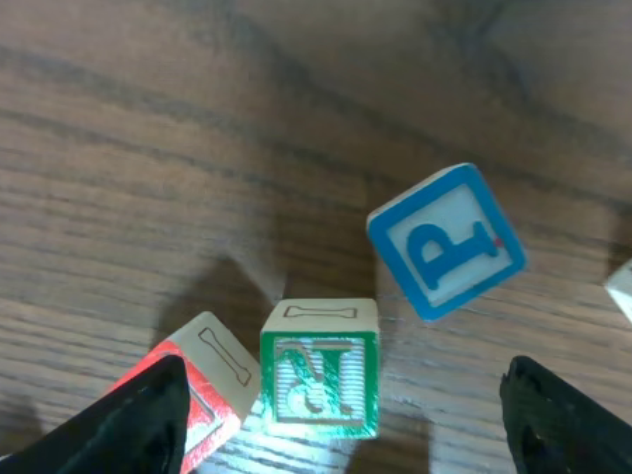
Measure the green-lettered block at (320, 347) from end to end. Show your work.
True span ≈ 3.6 cm
Edge pixels: (320, 299), (320, 435)
Apparent span = 435 - 299 = 136 px
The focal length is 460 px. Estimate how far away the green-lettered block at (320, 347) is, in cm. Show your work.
Distance = focal length · true span / apparent span = 460 · 3.6 / 136 = 12.2 cm
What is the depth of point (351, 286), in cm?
14.3
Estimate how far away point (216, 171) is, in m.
0.14
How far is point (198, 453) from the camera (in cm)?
11.8
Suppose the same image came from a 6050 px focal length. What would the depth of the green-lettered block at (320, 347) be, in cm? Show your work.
Distance = focal length · true span / apparent span = 6050 · 3.6 / 136 = 160.1 cm
